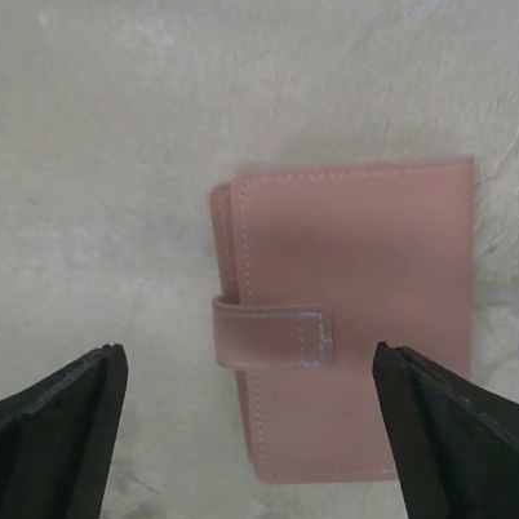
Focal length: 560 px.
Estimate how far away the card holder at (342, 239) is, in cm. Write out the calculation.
True size ≈ 8.5 cm
Opposite edges: (215, 324), (470, 318)
Apparent size = √((470 - 215)² + (324 - 318)²) = 255 px
Distance = focal length × true size / apparent size = 560 × 8.5 / 255 = 18.7 cm
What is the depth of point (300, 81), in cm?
17.5
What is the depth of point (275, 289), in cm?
18.8
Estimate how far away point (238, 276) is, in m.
0.190
